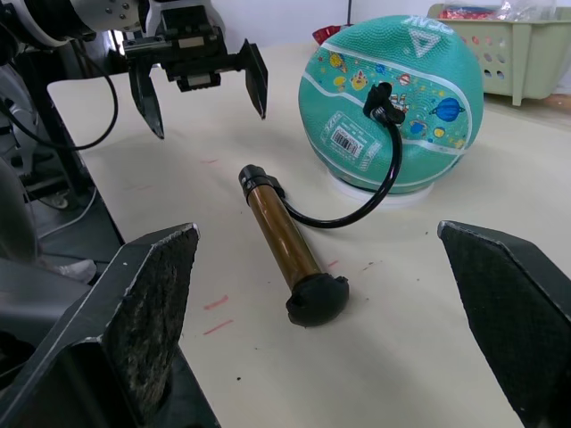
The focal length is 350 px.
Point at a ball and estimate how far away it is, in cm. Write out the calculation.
Pixel: (417, 53)
Endpoints: (299, 104), (483, 104)
Size in the image = 483 - 299 = 184 px
Real size ≈ 16.7 cm
Distance from the camera = focal length * real size / size in the image = 350 * 16.7 / 184 = 31.8 cm
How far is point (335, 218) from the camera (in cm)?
33.5
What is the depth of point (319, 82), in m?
0.346
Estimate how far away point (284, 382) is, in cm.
20.9
